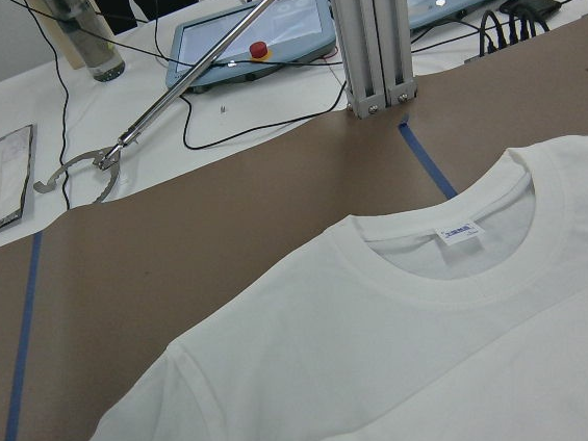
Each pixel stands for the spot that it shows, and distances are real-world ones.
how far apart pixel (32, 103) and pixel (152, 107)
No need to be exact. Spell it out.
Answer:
Three hundred sixty-six millimetres
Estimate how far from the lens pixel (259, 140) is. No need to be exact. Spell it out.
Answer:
Six hundred ninety-six millimetres
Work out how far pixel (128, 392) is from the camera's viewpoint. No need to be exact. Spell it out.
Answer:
Three hundred sixty-seven millimetres
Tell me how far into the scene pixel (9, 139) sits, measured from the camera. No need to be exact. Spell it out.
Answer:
Eight hundred seventy-eight millimetres
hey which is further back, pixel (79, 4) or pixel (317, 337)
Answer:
Pixel (79, 4)
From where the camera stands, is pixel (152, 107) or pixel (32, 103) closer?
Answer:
Pixel (152, 107)
